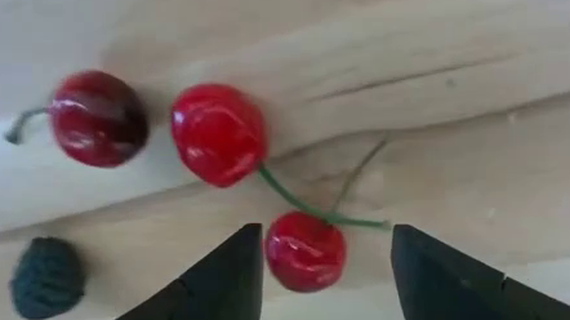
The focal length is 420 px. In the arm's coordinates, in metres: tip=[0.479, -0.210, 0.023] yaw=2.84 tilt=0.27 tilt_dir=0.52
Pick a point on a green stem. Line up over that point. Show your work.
Green stem: at (333, 217)
Where the gripper would land: (347, 197)
Error right in the image ≈ -0.004 m
Error up in the image ≈ -0.008 m
Image right, in the arm's axes = (cos(yaw), sin(yaw)) = (cos(2.84), sin(2.84)) = (-0.955, 0.297)
Image up, in the arm's axes = (-sin(yaw), cos(yaw)) = (-0.297, -0.955)
Move = error right × image right + error up × image up = -0.004 × (-0.955, 0.297) + (-0.008) × (-0.297, -0.955) = (0.006, 0.006) m
New position = tip + move = (0.479, -0.210) + (0.006, 0.006) = (0.485, -0.204) m
Distance to move = √(0.006² + 0.006²) = 0.008 m
Lined up to begin with (within 0.02 m)? 0.008 < 0.02, so yes
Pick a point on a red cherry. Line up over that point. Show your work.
Red cherry: at (218, 125)
Where the gripper would land: (347, 197)
Error right in the image ≈ -0.030 m
Error up in the image ≈ 0.030 m
Image right, in the arm's axes = (cos(yaw), sin(yaw)) = (cos(2.84), sin(2.84)) = (-0.955, 0.297)
Image up, in the arm's axes = (-sin(yaw), cos(yaw)) = (-0.297, -0.955)
Move = error right × image right + error up × image up = -0.030 × (-0.955, 0.297) + 0.030 × (-0.297, -0.955) = (0.020, -0.038) m
New position = tip + move = (0.479, -0.210) + (0.020, -0.038) = (0.499, -0.248) m
Distance to move = √(0.020² + (-0.038)²) = 0.043 m
Lined up to begin with (within 0.02 m)? 0.043 ≥ 0.02, so no
